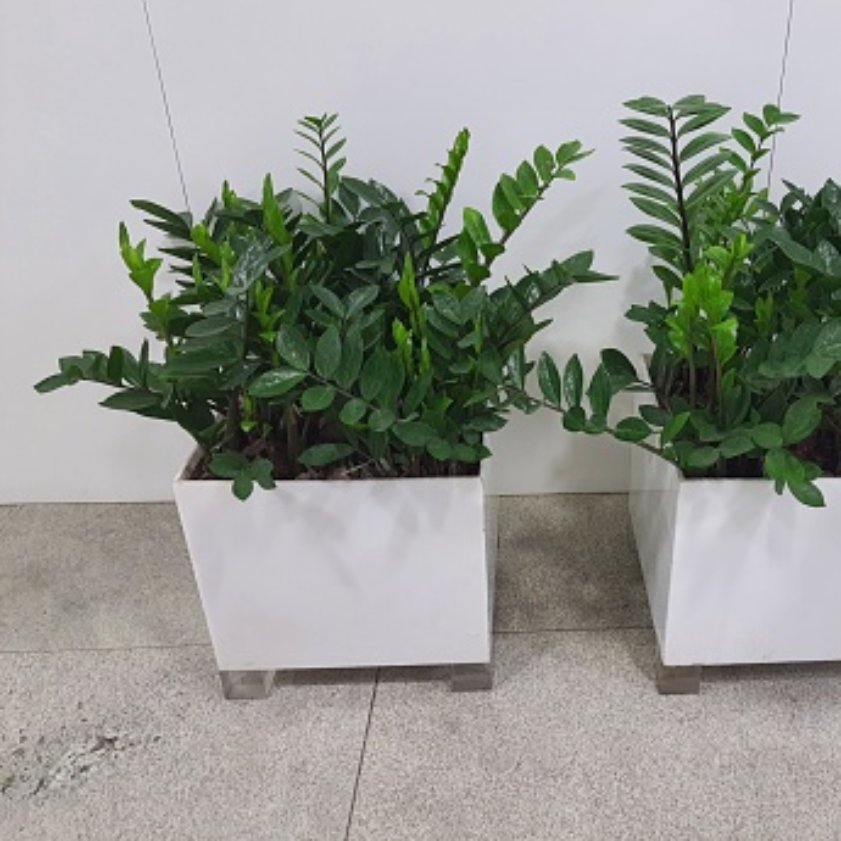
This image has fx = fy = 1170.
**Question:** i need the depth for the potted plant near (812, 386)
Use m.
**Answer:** approx. 1.47m

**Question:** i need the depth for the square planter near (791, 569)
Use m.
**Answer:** approx. 1.54m

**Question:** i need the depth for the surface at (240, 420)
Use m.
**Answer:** approx. 1.49m

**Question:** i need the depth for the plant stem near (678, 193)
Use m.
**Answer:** approx. 1.54m

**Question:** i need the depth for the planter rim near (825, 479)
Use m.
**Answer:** approx. 1.49m

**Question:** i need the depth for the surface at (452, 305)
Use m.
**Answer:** approx. 1.40m

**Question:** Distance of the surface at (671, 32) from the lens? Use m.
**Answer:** approx. 1.70m

